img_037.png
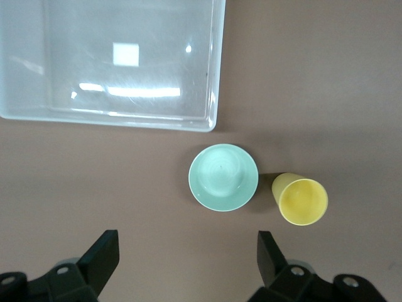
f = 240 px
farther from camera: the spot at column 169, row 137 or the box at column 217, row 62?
The spot at column 169, row 137.
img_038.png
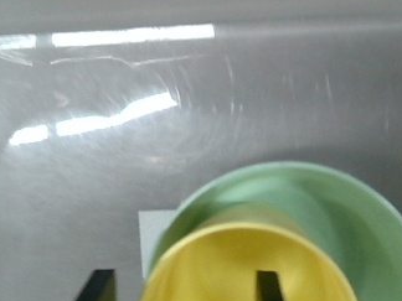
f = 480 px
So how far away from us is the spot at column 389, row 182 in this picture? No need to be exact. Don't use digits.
Twenty-four centimetres.
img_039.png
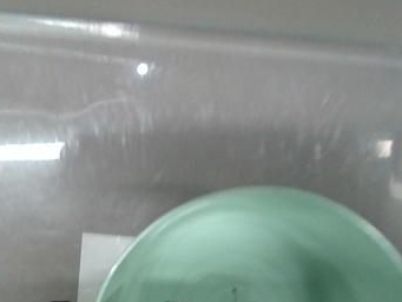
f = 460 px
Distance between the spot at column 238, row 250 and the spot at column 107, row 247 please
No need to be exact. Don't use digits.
Six centimetres.
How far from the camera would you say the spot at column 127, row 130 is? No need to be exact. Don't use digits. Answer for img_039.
Twenty centimetres.
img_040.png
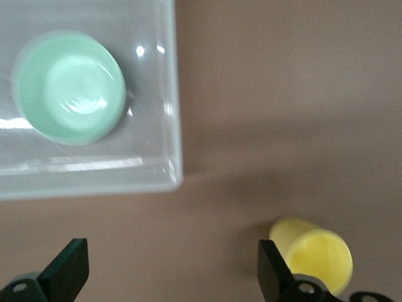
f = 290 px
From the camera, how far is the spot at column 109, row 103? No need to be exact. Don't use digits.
Thirty-six centimetres.
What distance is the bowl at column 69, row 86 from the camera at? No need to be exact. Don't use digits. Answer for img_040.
Thirty-five centimetres.
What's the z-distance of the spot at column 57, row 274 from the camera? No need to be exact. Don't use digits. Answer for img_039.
Twenty centimetres.
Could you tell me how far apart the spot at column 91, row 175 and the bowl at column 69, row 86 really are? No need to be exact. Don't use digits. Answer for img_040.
Eleven centimetres.
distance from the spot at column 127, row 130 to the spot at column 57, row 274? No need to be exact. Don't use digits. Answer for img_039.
Seven centimetres.
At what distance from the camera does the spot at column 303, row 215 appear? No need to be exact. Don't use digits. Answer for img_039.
Twenty centimetres.
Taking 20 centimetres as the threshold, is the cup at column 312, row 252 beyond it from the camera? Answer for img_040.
Yes.
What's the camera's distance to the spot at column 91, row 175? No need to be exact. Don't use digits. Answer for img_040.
Thirty-five centimetres.
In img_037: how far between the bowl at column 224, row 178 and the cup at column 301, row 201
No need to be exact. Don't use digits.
Fourteen centimetres.
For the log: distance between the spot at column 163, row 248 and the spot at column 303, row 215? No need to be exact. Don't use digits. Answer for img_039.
Six centimetres.
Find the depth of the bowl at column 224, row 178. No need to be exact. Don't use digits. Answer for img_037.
Forty-six centimetres.
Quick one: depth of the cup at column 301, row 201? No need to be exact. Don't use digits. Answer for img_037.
Forty-three centimetres.
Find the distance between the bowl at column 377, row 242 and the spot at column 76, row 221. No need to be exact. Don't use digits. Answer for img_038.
Fifteen centimetres.
